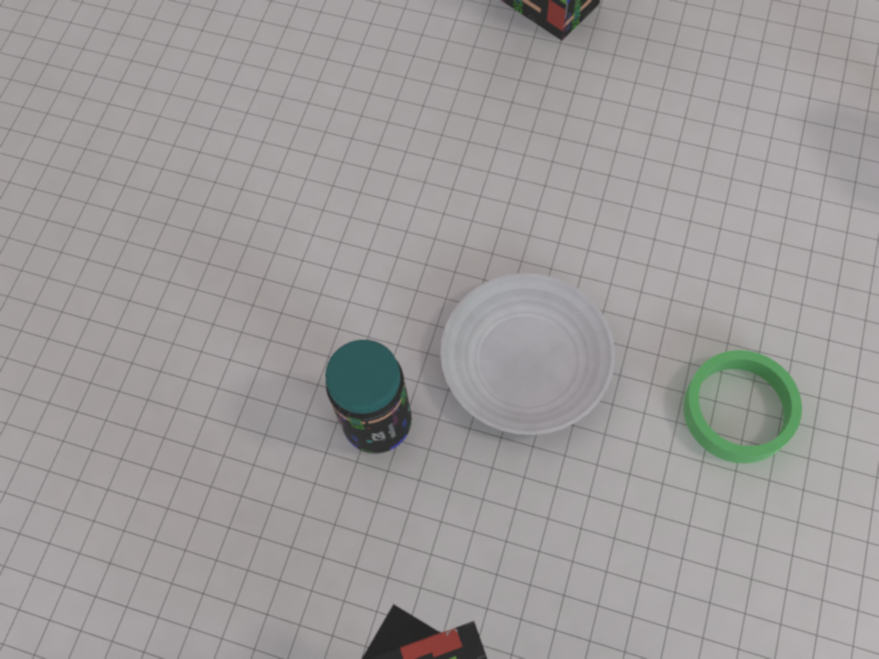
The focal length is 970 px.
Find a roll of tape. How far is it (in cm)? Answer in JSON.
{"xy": [761, 370], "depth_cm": 82.5}
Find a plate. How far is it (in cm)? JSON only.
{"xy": [527, 353], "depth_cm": 84.8}
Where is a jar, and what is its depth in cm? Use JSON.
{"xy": [369, 395], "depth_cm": 71.4}
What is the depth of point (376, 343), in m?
0.730
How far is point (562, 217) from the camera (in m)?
0.904
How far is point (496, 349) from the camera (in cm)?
85.0
